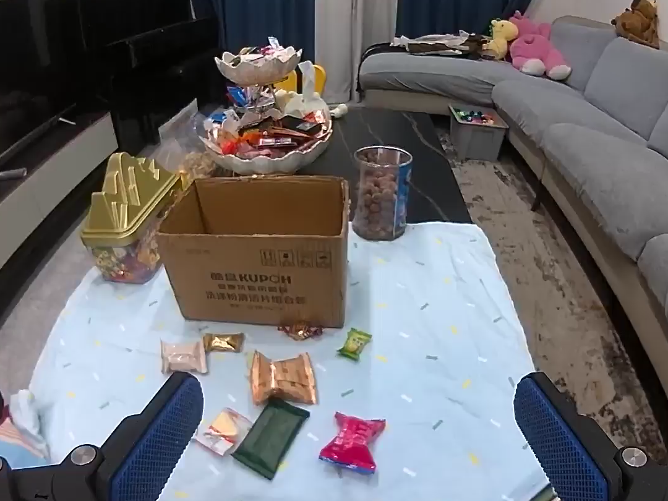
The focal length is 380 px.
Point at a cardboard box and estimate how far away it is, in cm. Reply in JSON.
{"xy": [253, 262], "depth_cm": 43.3}
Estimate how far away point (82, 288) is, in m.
0.54
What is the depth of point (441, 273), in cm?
59.8
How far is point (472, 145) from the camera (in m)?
1.82
